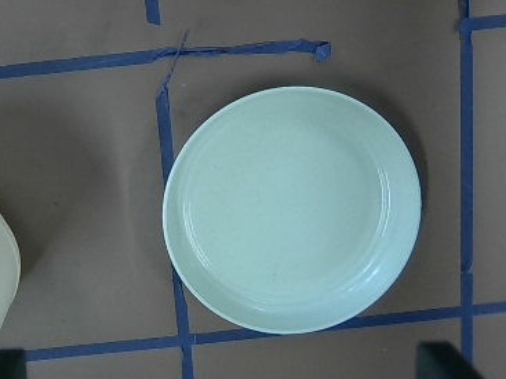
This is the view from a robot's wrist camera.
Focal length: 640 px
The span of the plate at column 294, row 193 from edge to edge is 0.199m.
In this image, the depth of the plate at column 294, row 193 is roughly 0.507m.
